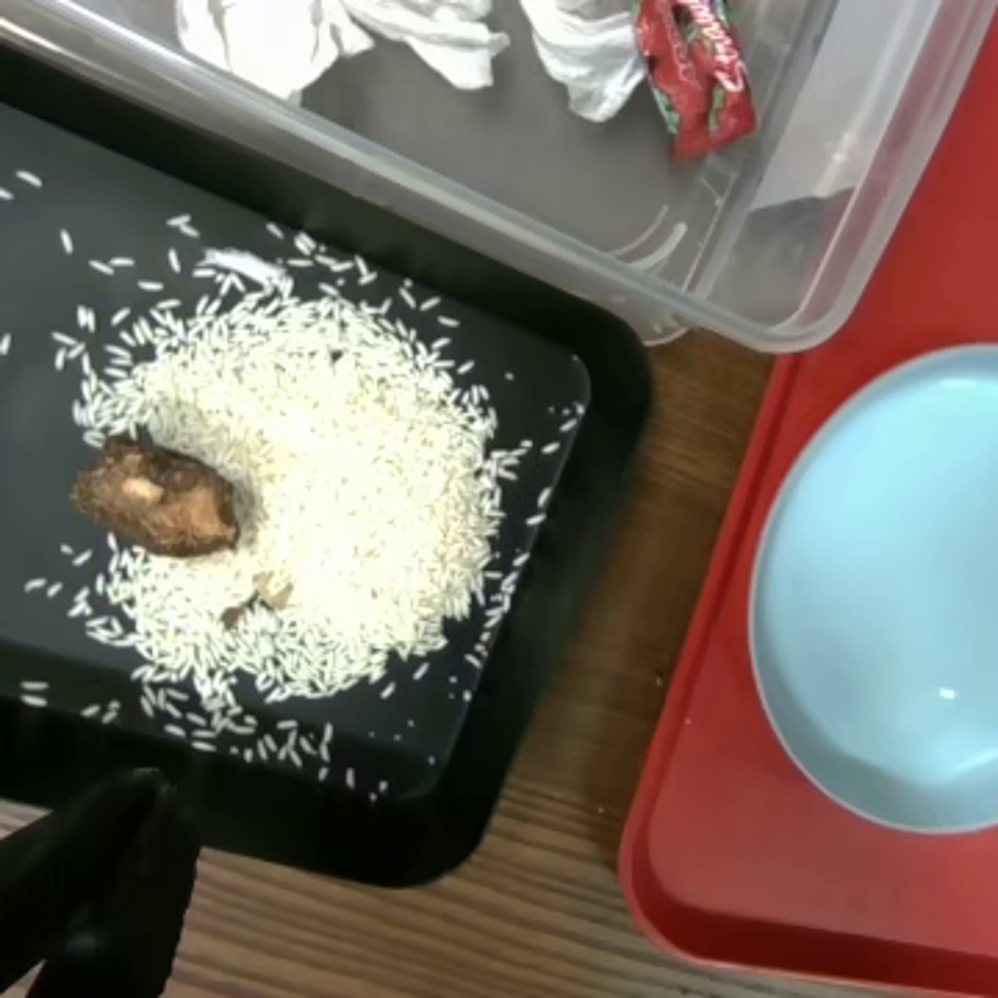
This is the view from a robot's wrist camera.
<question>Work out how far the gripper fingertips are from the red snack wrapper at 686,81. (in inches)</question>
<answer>9.0 inches.</answer>
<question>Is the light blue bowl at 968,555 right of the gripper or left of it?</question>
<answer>Right.</answer>
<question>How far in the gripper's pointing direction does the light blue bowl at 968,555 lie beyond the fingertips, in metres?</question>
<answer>0.237 metres.</answer>
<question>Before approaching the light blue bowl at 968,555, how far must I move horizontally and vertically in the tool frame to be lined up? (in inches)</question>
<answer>5.4 inches to the right, 4.0 inches down.</answer>
